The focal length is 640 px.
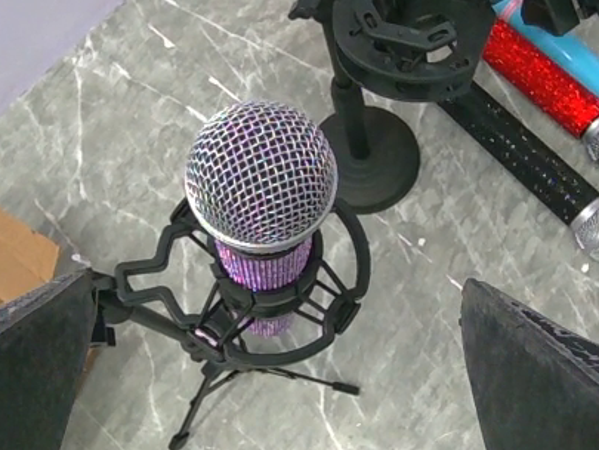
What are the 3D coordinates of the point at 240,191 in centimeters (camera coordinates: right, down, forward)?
(-1.9, -1.1, 20.2)

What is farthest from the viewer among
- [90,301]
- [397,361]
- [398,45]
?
[397,361]

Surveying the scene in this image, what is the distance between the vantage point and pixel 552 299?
0.551 metres

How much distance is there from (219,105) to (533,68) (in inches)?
12.30

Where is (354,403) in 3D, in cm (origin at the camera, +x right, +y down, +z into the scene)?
(4.7, 15.4, 55.3)

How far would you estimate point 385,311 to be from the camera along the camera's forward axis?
1.880 ft

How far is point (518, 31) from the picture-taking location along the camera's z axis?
0.607m

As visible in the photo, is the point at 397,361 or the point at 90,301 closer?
the point at 90,301

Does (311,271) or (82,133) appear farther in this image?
(82,133)

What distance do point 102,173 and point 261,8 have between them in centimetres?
25.0

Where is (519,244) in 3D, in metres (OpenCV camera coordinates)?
(0.197, 0.018, 0.570)

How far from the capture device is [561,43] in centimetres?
59.3

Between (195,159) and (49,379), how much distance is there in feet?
0.330

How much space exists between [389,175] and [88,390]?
34.6cm

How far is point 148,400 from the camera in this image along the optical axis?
1.917 ft

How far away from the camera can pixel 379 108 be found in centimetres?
62.3

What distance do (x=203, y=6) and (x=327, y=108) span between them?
200 mm

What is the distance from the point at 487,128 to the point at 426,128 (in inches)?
2.38

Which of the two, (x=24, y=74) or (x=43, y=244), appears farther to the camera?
(x=24, y=74)

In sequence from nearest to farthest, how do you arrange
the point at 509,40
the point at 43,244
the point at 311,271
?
the point at 311,271
the point at 43,244
the point at 509,40

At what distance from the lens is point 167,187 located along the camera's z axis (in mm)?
651

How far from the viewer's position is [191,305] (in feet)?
1.988

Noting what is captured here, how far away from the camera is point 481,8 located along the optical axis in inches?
14.89
